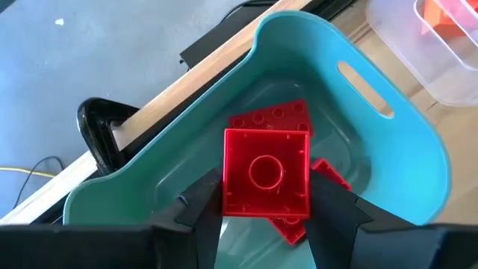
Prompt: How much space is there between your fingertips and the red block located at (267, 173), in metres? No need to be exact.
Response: 0.02 metres

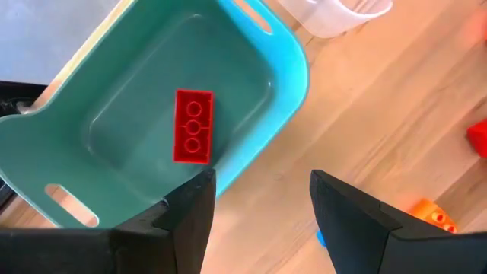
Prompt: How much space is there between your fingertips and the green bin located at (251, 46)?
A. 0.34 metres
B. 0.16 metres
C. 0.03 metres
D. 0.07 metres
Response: B

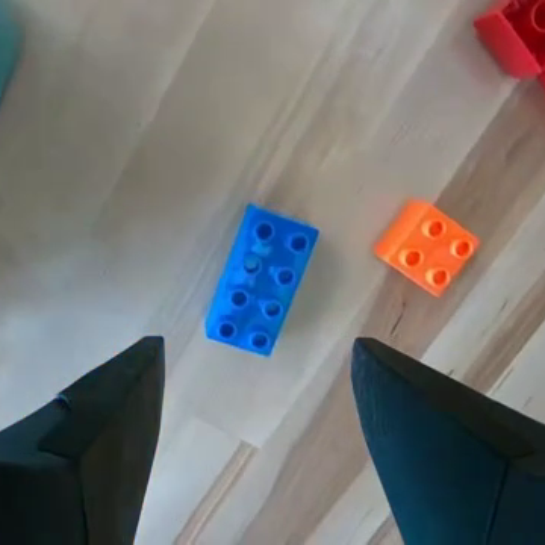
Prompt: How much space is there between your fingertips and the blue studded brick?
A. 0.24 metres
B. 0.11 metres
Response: B

